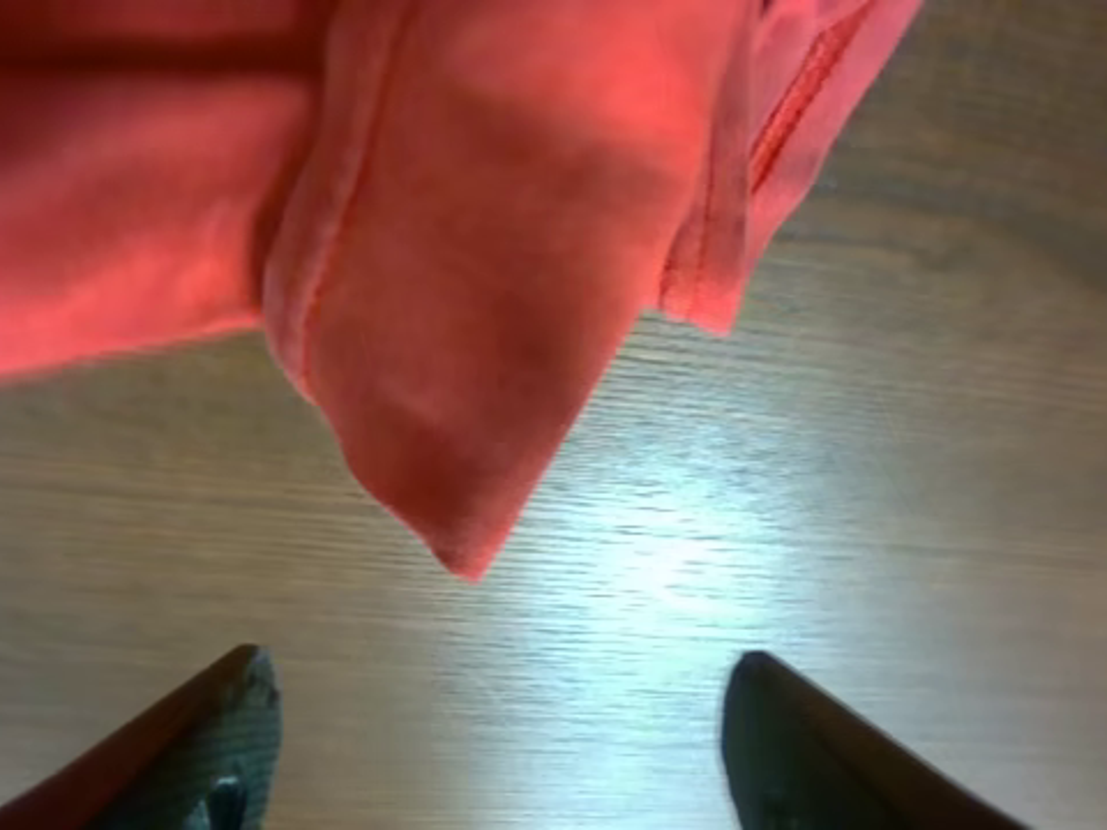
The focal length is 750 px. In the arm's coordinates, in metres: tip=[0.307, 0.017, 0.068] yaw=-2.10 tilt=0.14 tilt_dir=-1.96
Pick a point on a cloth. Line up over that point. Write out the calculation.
Cloth: at (416, 180)
Where the gripper would land: (451, 428)
Error right in the picture ≈ -0.005 m
Error up in the picture ≈ 0.055 m
Picture right, in the arm's axes = (cos(yaw), sin(yaw)) = (cos(-2.10), sin(-2.10)) = (-0.505, -0.863)
Picture up, in the arm's axes = (-sin(yaw), cos(yaw)) = (0.863, -0.505)
Move = error right × picture right + error up × picture up = -0.005 × (-0.505, -0.863) + 0.055 × (0.863, -0.505) = (0.050, -0.023) m
Target = tip + move = (0.307, 0.017) + (0.050, -0.023) = (0.357, -0.006) m
Distance to move = √(0.050² + (-0.023)²) = 0.055 m
Lined up already (within 0.02 m)? 0.055 ≥ 0.02, so no
